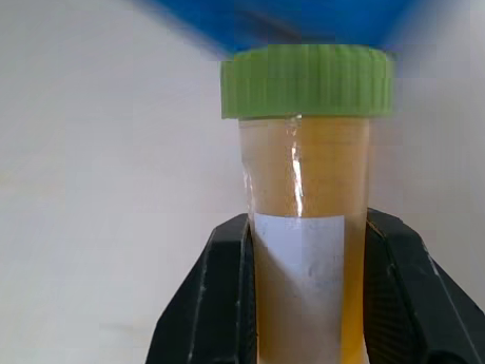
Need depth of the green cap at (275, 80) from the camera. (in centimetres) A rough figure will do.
7 cm

